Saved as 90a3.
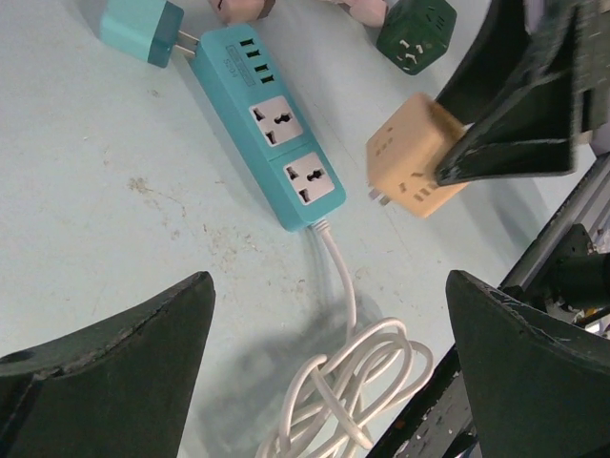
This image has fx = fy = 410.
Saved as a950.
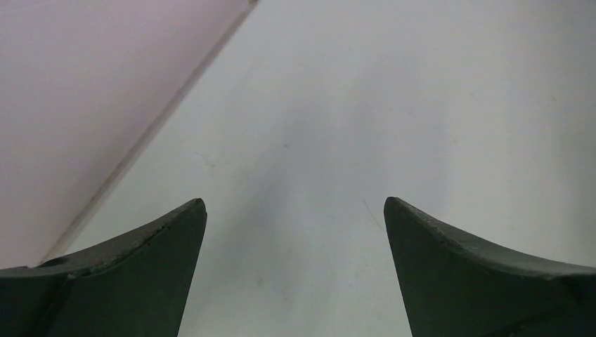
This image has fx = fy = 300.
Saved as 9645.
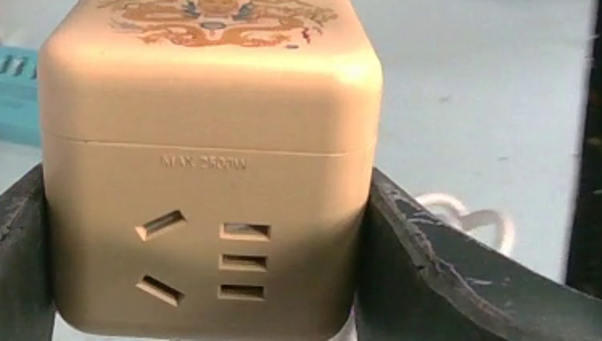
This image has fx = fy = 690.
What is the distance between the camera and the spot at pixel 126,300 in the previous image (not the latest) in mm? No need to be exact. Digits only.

80

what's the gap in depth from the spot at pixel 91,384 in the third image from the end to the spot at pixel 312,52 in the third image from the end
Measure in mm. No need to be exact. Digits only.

305

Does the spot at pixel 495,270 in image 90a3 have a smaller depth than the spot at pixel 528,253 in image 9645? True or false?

false

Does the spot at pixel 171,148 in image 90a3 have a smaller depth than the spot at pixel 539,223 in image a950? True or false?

false

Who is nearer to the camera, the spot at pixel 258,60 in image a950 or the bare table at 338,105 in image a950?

bare table at 338,105 in image a950

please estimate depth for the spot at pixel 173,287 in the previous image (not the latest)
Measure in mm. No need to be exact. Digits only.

110

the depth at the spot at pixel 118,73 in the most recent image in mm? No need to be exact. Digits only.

103

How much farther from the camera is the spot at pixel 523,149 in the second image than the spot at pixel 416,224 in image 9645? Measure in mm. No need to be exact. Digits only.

163

